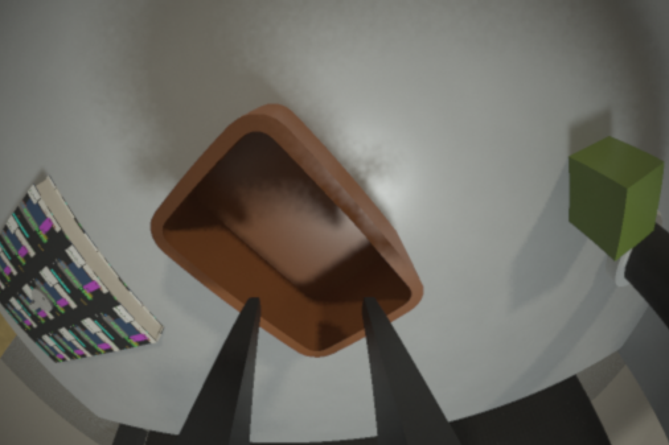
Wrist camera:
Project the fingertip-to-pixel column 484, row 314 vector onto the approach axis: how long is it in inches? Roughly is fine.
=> 2
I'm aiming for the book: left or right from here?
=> left
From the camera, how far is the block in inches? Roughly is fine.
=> 4
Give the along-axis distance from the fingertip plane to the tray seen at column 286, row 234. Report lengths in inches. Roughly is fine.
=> 2
